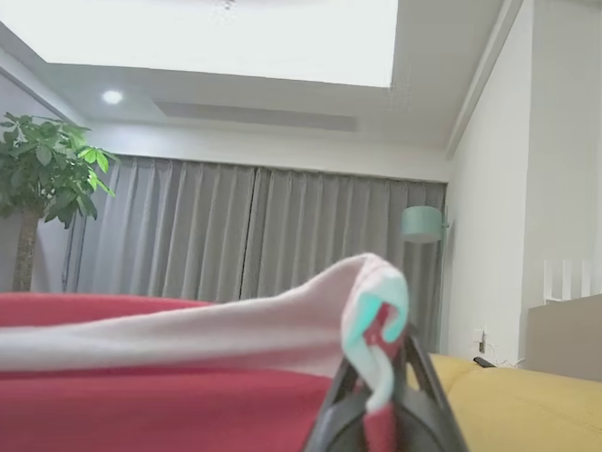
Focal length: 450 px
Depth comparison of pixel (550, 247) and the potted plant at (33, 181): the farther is the potted plant at (33, 181).
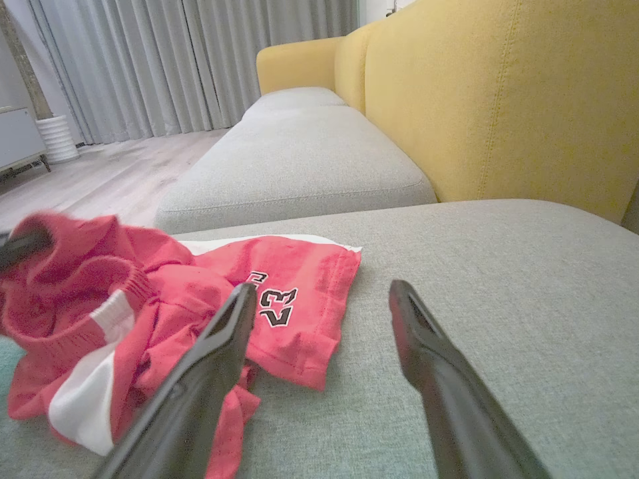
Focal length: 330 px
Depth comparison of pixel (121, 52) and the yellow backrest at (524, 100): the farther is pixel (121, 52).
